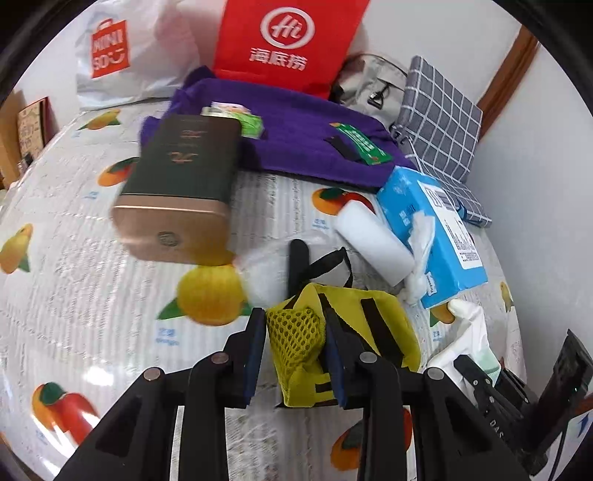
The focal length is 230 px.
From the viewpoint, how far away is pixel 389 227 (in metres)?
0.26

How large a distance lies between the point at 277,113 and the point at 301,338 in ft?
1.14

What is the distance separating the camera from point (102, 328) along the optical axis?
11.4 cm

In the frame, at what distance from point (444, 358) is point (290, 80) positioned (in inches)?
18.33

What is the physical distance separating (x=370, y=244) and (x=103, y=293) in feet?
0.73

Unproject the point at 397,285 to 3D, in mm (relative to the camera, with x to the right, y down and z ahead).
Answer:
(104, 29, 209)

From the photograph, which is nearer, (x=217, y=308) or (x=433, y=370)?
(x=433, y=370)

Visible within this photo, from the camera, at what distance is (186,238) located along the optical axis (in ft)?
0.44

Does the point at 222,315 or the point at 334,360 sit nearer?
the point at 334,360

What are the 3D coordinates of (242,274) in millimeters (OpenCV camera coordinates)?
(-39, 13, 172)

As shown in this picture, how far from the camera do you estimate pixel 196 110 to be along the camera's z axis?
9.49 inches

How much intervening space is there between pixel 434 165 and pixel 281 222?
398 mm

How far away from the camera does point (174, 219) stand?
0.12 metres

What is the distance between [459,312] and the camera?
20.6 cm

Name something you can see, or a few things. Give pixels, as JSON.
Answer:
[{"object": "yellow mesh pouch", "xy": [298, 336]}]

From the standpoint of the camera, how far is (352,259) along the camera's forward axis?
0.697 feet

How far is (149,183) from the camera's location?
115 millimetres

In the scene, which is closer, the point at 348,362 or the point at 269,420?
the point at 348,362
